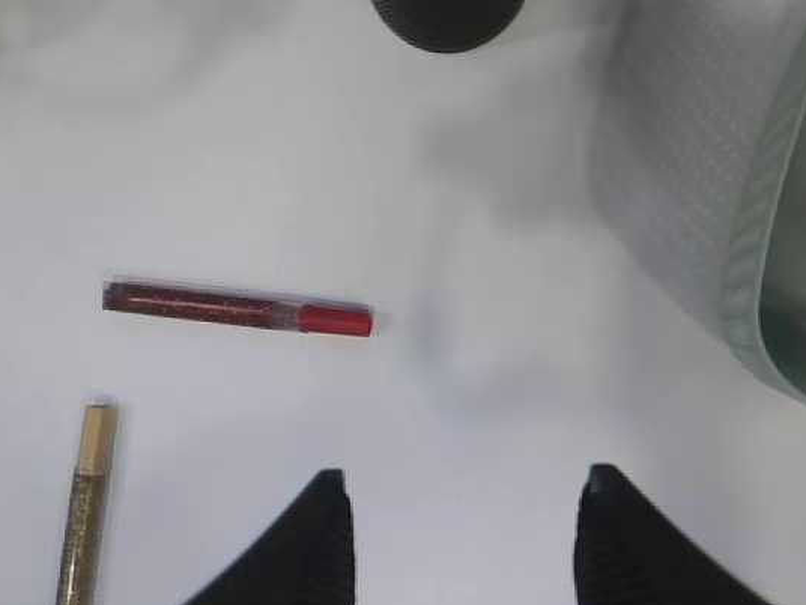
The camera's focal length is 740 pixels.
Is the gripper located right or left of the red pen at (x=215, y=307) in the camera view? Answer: right
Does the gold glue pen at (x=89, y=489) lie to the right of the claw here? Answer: no
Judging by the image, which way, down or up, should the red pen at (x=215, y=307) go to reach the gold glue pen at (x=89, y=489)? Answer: down
